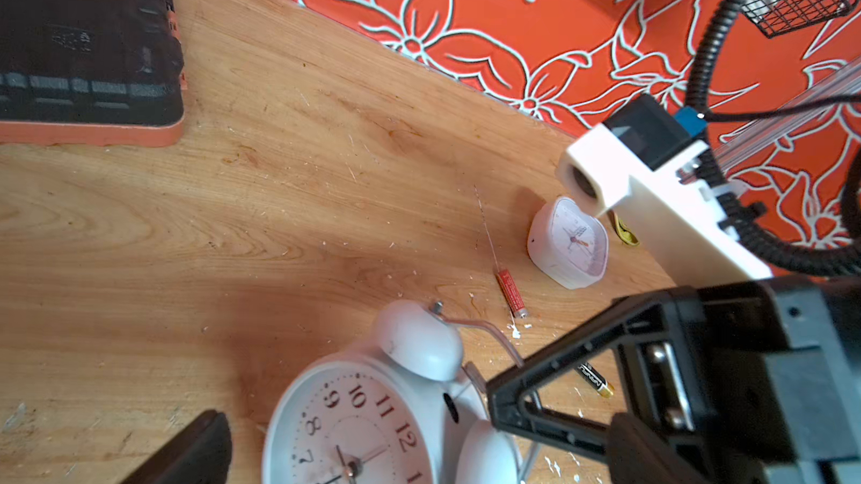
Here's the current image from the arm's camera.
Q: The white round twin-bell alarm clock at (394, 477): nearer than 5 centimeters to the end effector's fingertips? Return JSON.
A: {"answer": false}
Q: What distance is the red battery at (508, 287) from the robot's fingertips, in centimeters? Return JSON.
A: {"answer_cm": 29.6}
